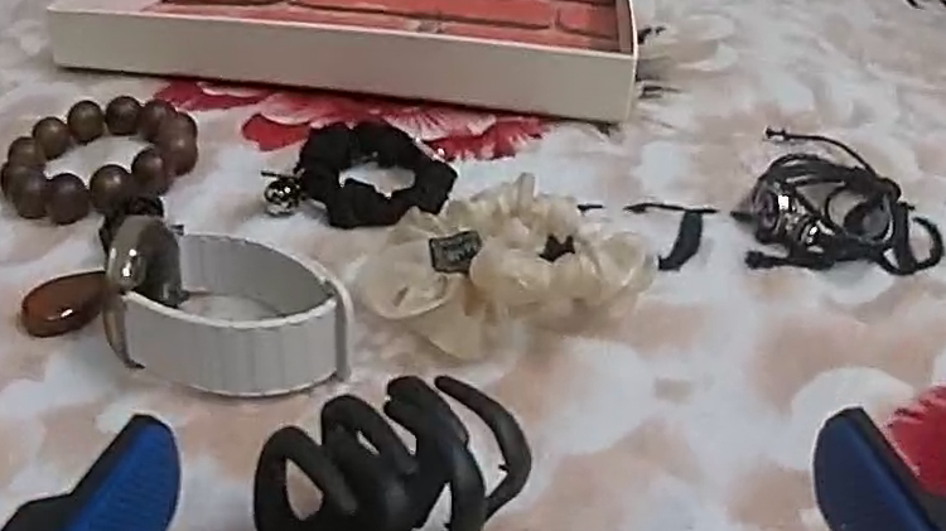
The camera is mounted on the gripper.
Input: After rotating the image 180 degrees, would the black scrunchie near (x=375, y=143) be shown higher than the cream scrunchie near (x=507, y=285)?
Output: no
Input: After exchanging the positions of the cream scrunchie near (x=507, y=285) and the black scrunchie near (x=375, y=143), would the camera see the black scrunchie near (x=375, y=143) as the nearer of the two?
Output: yes
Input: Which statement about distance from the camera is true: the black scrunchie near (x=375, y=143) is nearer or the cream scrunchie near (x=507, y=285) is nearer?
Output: the cream scrunchie is nearer
